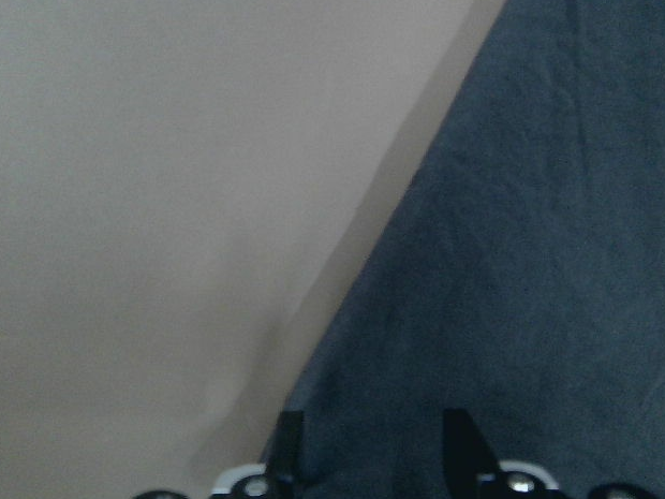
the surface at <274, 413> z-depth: 188 mm
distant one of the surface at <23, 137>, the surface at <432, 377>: the surface at <432, 377>
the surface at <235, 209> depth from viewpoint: 181 mm
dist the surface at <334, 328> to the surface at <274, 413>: 39 mm
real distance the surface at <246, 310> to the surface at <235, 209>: 37 mm
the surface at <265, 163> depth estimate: 184 mm
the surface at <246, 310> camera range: 184 mm
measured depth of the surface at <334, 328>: 195 mm
